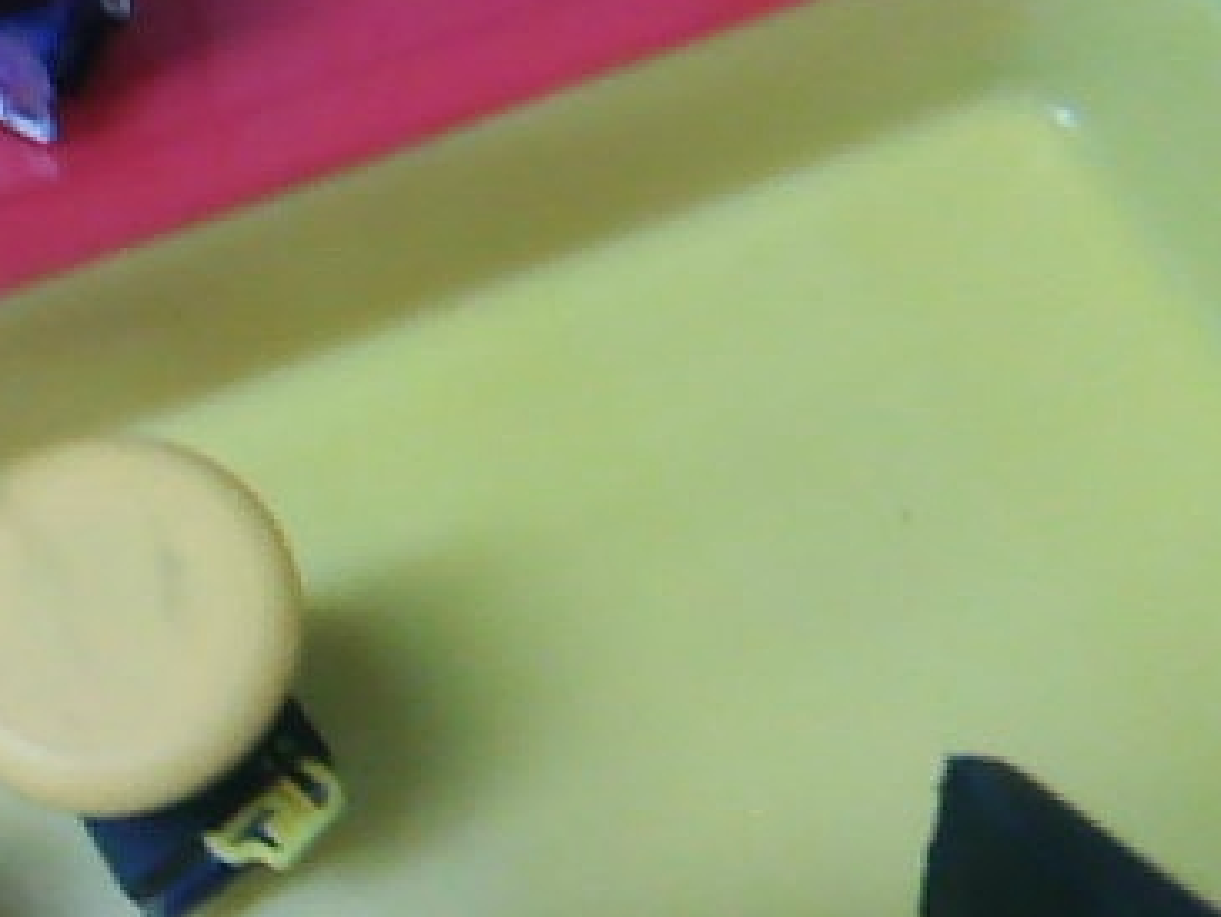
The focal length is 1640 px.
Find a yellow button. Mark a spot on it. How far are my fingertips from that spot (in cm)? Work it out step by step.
Where the fingertips would meet: pixel (452, 902), depth ~ 11.7 cm
Yellow button: pixel (112, 604), depth ~ 16.3 cm
Forward = object depth - fingertip depth = 16.3 - 11.7 = 4.6 cm
Right of the fingertips ~ -3.3 cm
Down from the fingertips ~ -1.7 cm
Straight-line distance = sqrt(forward**2 + right**2 + down**2) = sqrt(4.6**2 + (-3.3)**2 + (-1.7)**2) = 5.9 cm
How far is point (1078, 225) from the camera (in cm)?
26.7
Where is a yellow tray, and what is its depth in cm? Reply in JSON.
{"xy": [961, 356], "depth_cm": 25.7}
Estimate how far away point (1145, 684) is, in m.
0.237
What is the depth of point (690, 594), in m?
0.241
